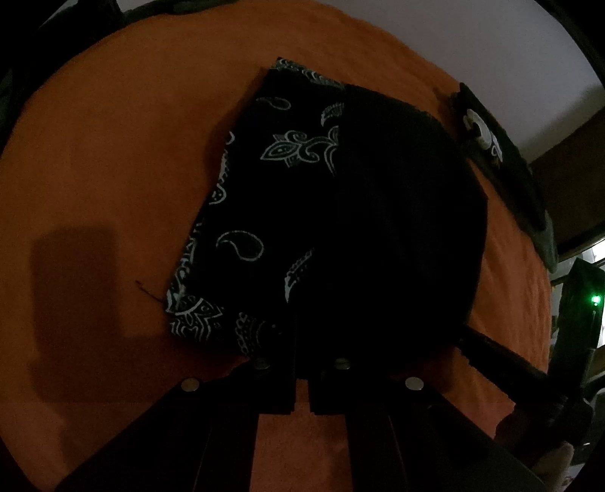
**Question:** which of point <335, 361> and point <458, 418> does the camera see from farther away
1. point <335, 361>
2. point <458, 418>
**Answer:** 1. point <335, 361>

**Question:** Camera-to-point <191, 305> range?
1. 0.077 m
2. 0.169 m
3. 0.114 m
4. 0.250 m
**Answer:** 3. 0.114 m

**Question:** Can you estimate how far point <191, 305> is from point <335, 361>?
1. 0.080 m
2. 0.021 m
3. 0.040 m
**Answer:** 1. 0.080 m

